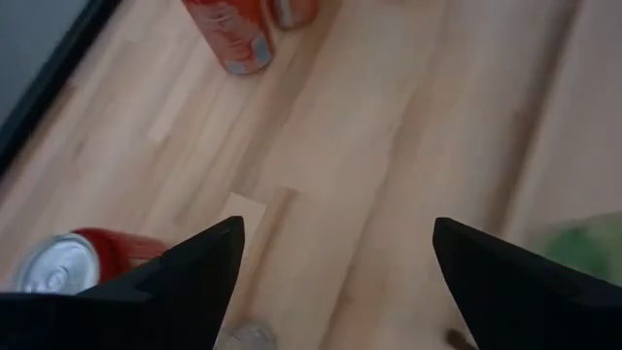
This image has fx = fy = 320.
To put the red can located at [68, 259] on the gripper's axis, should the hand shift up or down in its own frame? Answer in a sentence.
In the gripper's own frame, pointing straight at the red can located at [68, 259] requires the gripper to move down.
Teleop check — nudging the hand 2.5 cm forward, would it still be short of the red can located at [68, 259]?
Yes
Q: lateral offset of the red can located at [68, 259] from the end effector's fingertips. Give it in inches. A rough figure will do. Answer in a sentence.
The lateral offset of the red can located at [68, 259] from the gripper fingertips is 6 in left.
